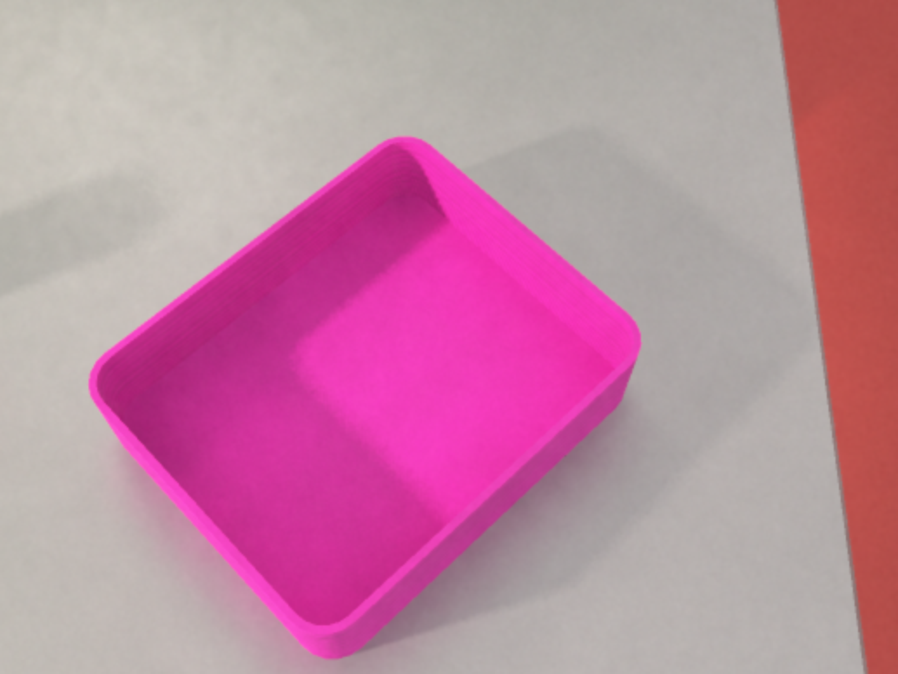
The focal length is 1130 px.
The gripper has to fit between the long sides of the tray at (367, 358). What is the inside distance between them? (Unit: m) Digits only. 0.113
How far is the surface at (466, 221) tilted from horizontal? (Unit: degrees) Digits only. 90
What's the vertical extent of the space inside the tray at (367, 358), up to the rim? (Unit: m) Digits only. 0.032
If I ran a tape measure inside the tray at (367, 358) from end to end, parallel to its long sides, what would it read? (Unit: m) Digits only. 0.138
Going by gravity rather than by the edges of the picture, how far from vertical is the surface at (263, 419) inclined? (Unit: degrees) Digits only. 90
